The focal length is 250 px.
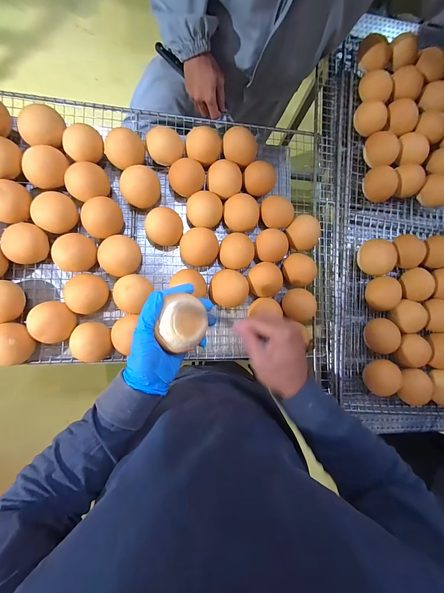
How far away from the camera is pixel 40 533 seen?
0.836 feet

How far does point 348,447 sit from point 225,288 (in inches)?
12.86

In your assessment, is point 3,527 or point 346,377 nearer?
point 3,527

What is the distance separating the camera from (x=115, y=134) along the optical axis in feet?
1.671

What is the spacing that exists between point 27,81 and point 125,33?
65.4 cm

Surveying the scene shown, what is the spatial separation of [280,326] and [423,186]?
0.566m

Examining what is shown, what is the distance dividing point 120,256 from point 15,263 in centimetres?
20.7

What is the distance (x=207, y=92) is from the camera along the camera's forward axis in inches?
21.41

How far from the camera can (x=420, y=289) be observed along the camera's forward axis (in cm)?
57.9

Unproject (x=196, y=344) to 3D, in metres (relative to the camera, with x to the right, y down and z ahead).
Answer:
(-0.034, 0.063, 0.336)

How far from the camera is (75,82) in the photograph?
129.5 cm

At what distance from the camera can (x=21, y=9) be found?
136.4 cm

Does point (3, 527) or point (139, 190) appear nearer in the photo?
point (3, 527)

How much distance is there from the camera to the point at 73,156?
503 mm

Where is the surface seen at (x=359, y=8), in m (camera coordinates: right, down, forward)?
(0.258, -0.540, 0.477)

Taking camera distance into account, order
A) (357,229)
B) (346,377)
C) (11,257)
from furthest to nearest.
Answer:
(357,229)
(346,377)
(11,257)

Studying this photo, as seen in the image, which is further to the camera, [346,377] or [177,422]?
[346,377]

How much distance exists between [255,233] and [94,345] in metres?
0.409

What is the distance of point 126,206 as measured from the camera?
55.0 centimetres

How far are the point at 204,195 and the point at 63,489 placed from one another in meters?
0.510

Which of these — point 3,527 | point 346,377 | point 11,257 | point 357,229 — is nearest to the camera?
point 3,527

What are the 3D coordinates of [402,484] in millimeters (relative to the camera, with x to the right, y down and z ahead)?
(219, 229, 309)

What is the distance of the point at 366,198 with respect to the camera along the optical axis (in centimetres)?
58.8
